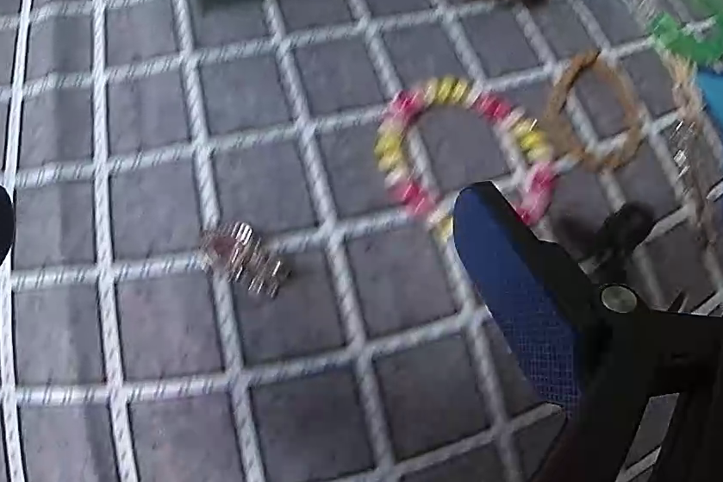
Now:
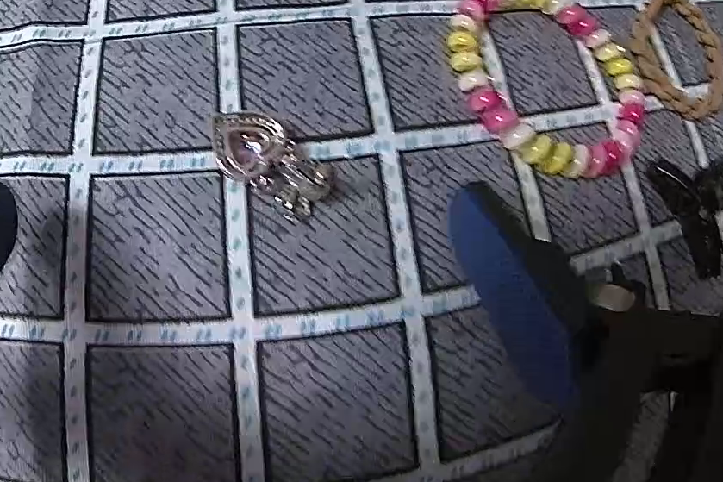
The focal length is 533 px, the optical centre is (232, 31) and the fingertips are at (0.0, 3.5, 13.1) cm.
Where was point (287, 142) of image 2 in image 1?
[256, 240]
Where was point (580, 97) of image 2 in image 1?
[495, 171]
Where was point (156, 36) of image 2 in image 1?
[149, 166]
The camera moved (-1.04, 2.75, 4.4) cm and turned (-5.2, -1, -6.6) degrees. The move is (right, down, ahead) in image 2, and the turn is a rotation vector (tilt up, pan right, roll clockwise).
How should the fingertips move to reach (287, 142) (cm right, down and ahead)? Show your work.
Same point in image 1: (256, 240)
Lens distortion: too large to triangulate
Estimated depth ~ 13.1 cm
Right of the camera = (x - centre x) * depth / focal length = (287 - 232) * 13.1 / 533 = 1.4 cm
Down from the camera = (y - centre y) * depth / focal length = (142 - 31) * 13.1 / 533 = 2.7 cm
From the fingertips = (right, down, depth) - fingertips = (1.4, 2.7, 13.1) - (0.0, 3.5, 13.1) = (1.4, -0.8, 0.0) cm
Between the fingers? yes
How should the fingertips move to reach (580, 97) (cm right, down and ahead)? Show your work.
Same point in image 1: (495, 171)
Lens distortion: too large to triangulate
Estimated depth ~ 13.8 cm
Right of the camera ~ 10.7 cm
Down from the camera ~ 2.0 cm
From the fingertips = (right, down, depth) - fingertips = (10.7, 2.0, 13.8) - (0.0, 3.5, 13.1) = (10.7, -1.5, 0.7) cm
Between the fingers? no
